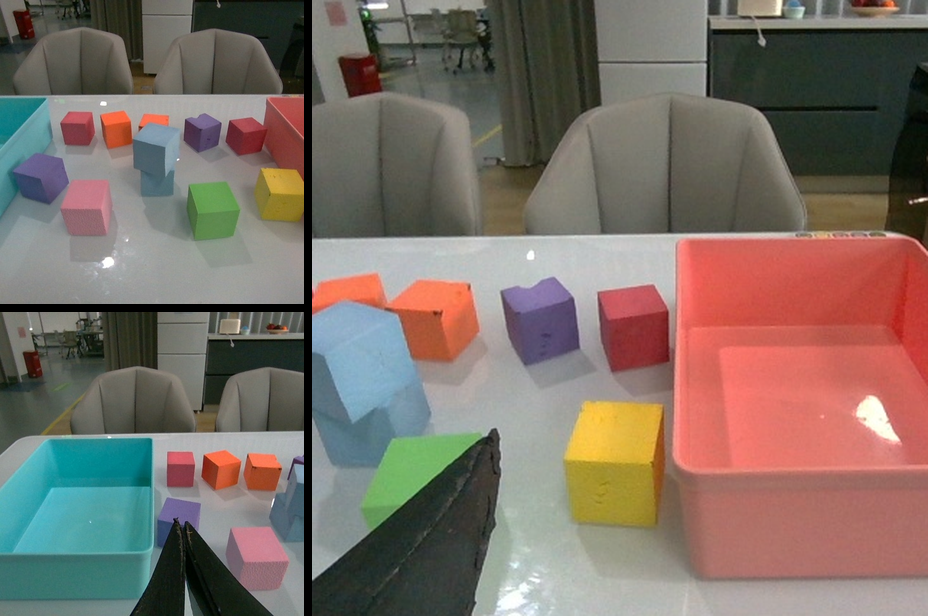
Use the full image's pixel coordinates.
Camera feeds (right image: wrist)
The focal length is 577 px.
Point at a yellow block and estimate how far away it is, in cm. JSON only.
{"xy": [617, 462], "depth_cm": 37.2}
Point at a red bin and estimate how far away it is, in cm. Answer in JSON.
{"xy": [840, 527], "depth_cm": 33.3}
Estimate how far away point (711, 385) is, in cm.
54.3
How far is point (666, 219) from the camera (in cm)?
108.1
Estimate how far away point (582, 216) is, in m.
1.019
